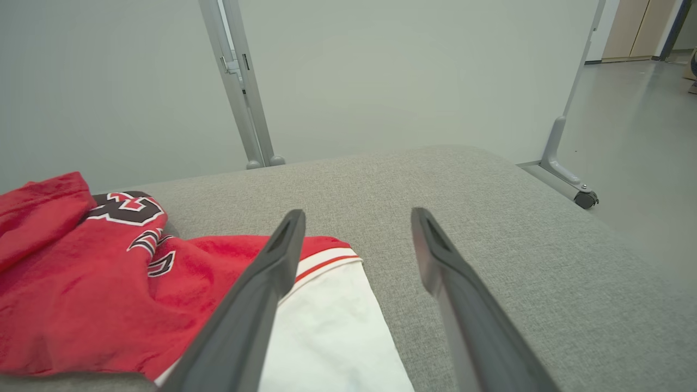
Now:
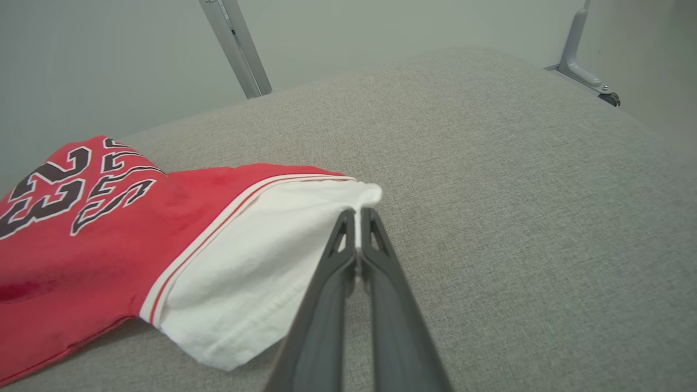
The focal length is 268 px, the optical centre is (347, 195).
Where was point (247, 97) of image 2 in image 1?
[248, 159]
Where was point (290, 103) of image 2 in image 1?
[294, 182]
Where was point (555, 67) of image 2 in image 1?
[537, 163]
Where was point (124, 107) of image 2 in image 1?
[123, 154]
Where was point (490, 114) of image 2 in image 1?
[490, 224]
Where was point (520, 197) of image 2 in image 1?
[527, 325]
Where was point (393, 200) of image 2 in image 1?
[395, 314]
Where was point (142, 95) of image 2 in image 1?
[145, 145]
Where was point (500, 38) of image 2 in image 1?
[489, 134]
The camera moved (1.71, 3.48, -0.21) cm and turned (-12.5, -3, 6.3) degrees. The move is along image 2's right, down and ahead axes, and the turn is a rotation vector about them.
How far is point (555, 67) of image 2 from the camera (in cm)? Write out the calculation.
Match in image 1: (537, 163)
Lens distortion: too large to triangulate
Estimated depth ≈ 89.4 cm
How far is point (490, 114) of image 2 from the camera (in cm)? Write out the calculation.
Match in image 1: (490, 224)
Lens distortion: small
Corrected for the turn = (490, 224) rotated by (12.5, 3, -6.3) degrees = (509, 148)
Parallax in y = 148 - 114 = 34 px
Pixels from centre = 148 - 195 = -47 px
Depth = (focal length · move down - pixels from centre · move ahead) / parallax = (268 · 3.48 - (-47) · (-0.21)) / 34 = (932.64 - 9.87) / 34 = 922.77 / 34 = 27.1 cm
